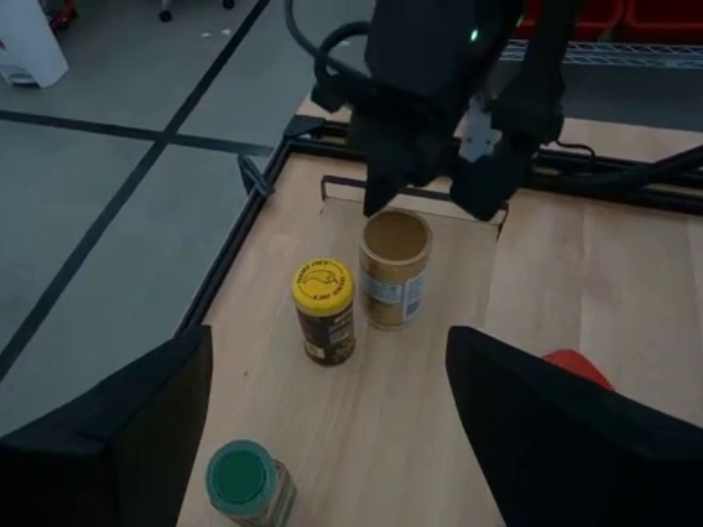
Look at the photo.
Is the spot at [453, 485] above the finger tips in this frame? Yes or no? No
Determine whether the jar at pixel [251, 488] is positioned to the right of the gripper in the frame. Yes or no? No
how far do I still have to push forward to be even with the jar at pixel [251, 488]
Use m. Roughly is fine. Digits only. 0.13
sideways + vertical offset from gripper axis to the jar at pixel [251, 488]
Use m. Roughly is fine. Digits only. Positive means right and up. [-0.03, -0.17]
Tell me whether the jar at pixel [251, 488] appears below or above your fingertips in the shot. Below
